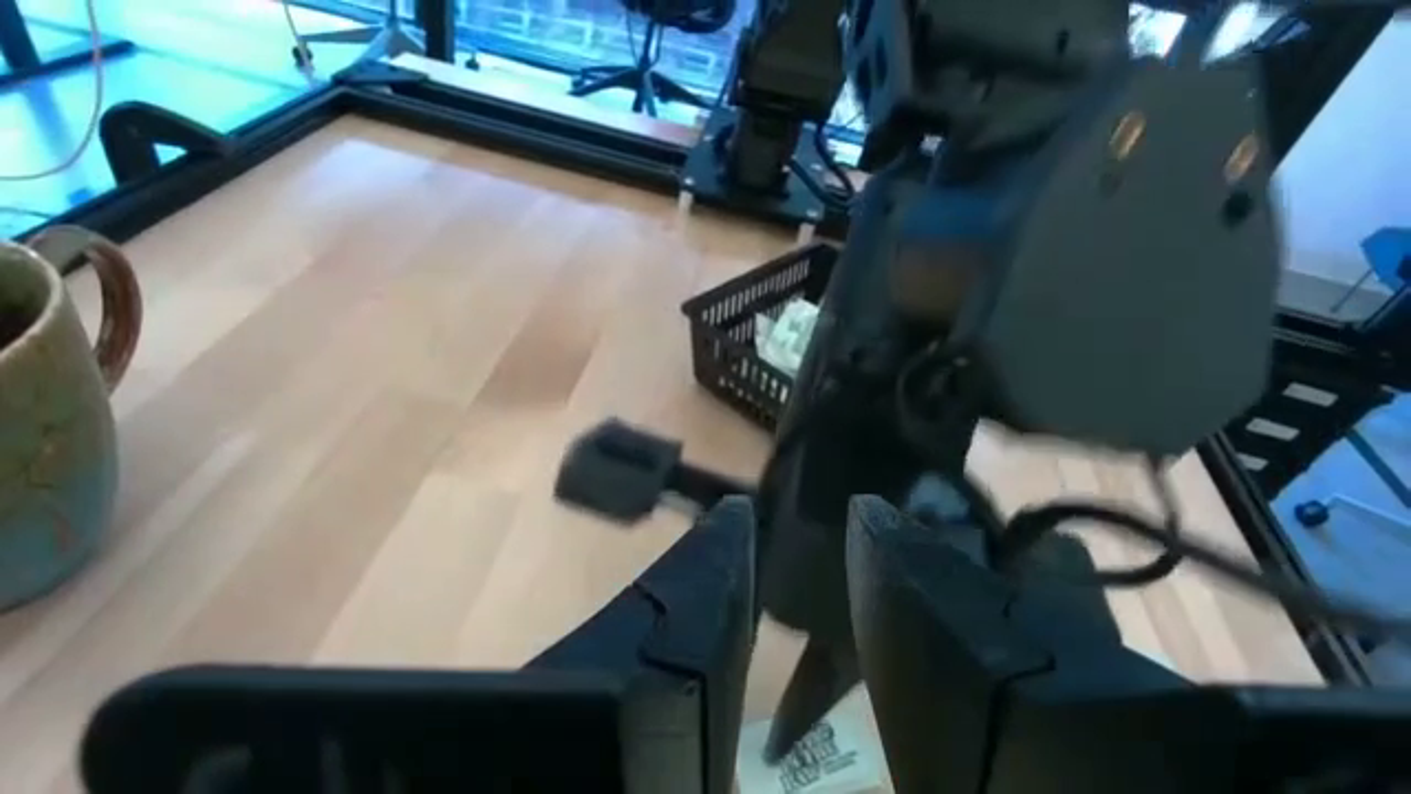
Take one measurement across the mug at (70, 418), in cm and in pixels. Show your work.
Actual span: about 13.3 cm
Edges: (70, 228), (70, 574)
Apparent span = 574 - 228 = 346 px
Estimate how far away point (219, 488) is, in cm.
31.6
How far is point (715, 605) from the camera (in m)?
0.070
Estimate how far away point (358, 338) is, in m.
0.411
